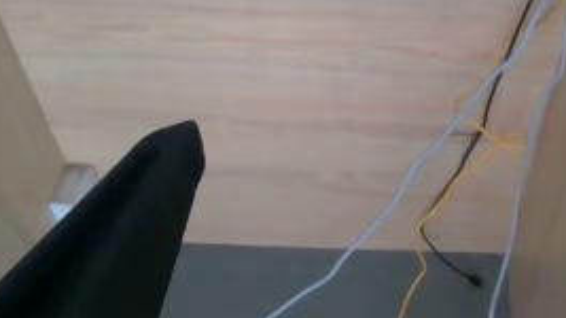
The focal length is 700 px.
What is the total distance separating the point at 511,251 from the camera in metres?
1.198

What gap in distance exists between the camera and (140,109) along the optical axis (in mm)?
1123

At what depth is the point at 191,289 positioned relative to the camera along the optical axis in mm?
1294

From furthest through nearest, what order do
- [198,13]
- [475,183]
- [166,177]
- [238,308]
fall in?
[238,308]
[475,183]
[198,13]
[166,177]

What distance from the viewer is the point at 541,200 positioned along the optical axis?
3.228 ft

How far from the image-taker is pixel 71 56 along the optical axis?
106.6 cm

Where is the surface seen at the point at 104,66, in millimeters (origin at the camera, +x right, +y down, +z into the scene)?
(-240, -127, 1070)

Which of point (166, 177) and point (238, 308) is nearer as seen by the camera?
point (166, 177)

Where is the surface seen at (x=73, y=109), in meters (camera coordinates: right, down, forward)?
(-0.300, -0.072, 1.143)

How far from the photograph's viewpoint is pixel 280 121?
3.598 ft

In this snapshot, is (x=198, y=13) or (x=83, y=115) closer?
(x=198, y=13)

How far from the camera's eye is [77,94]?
1.118 m

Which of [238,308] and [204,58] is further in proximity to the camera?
[238,308]

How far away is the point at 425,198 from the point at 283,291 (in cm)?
30.1

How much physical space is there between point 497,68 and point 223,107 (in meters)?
0.404

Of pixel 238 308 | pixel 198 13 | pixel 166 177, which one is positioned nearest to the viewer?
pixel 166 177

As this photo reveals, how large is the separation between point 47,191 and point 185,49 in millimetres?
326

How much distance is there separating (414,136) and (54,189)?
1.838ft

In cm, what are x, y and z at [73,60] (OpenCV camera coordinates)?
(-28.1, -13.5, 107.2)

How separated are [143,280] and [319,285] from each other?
1.177 m

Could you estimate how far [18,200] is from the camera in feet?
3.597

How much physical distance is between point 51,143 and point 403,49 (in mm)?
563

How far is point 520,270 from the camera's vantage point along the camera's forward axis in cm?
112.7
